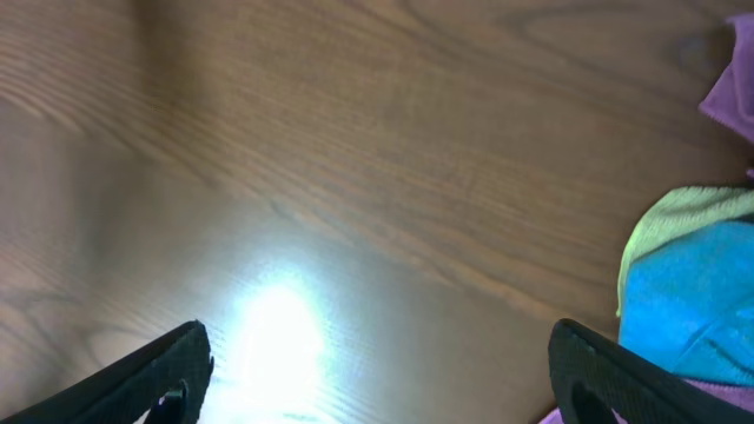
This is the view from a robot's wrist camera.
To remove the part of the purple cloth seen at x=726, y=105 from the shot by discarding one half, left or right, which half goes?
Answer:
Right
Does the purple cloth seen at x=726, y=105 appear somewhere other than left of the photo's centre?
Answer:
Yes
